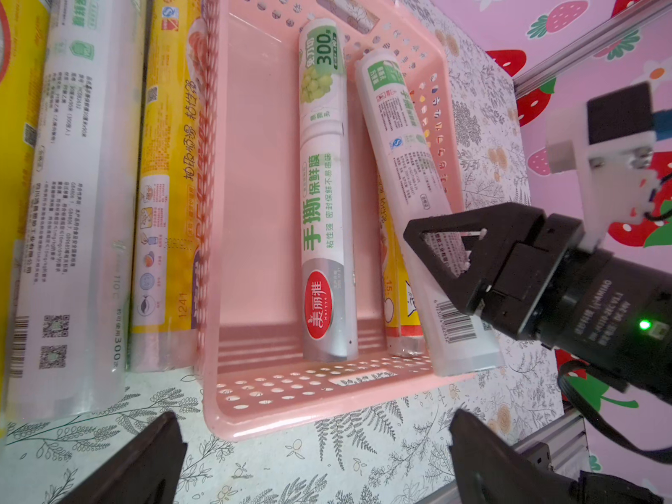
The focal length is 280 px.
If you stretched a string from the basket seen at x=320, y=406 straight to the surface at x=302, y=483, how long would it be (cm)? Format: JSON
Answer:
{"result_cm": 11.9}
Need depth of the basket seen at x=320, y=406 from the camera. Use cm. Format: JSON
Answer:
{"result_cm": 16.7}
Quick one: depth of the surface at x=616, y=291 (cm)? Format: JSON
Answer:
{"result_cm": 15.0}
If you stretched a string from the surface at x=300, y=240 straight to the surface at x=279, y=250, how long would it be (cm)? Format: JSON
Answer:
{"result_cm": 2.4}
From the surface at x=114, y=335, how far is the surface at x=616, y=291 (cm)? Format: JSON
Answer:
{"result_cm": 26.5}
